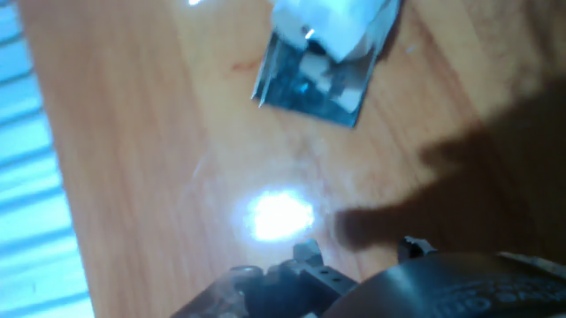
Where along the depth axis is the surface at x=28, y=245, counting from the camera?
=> About 16.3 inches.
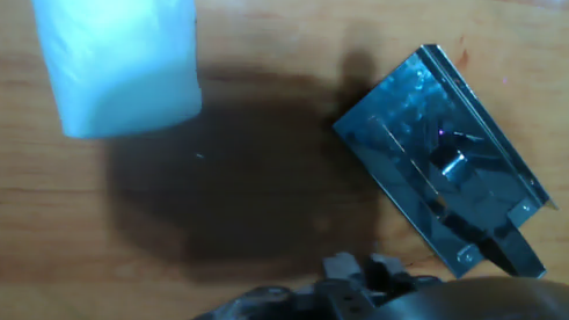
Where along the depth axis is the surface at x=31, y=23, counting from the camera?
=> About 14.5 inches.
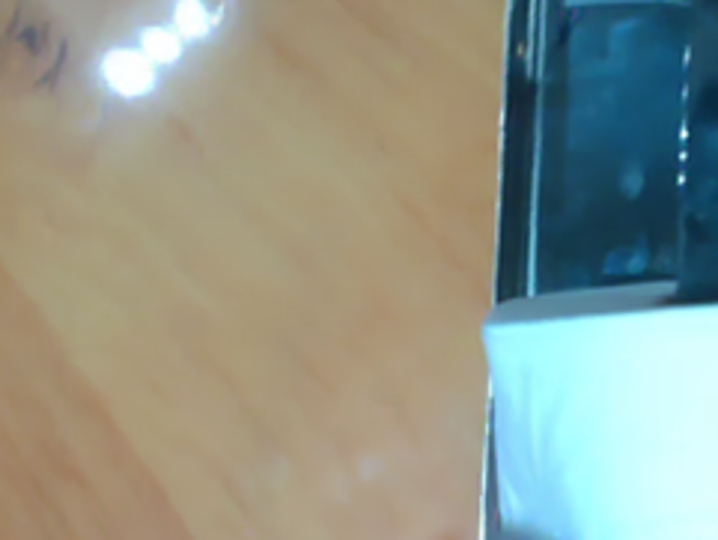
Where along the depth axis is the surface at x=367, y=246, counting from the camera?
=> About 13.4 inches.
